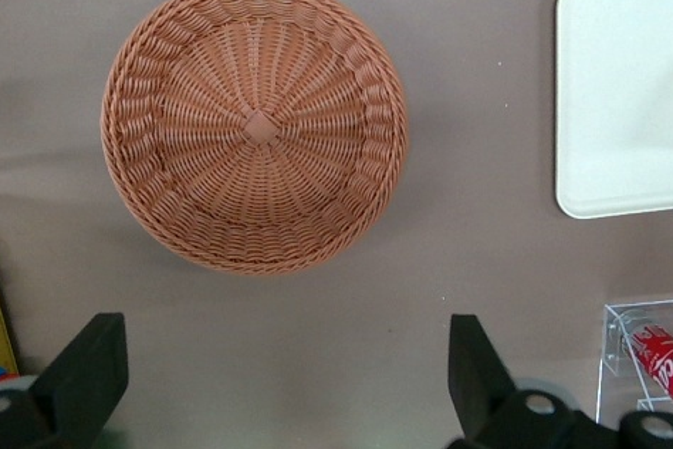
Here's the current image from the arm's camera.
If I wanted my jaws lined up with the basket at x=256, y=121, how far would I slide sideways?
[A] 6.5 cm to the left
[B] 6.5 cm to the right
A
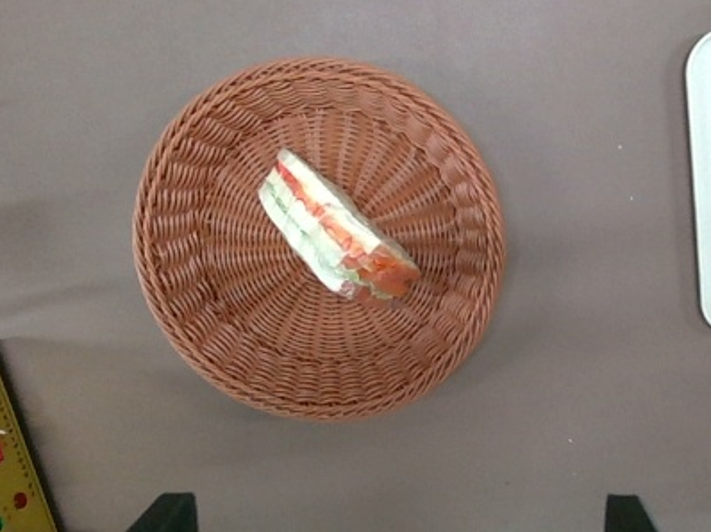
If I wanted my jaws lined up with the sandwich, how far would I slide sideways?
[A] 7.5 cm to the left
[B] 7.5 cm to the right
A
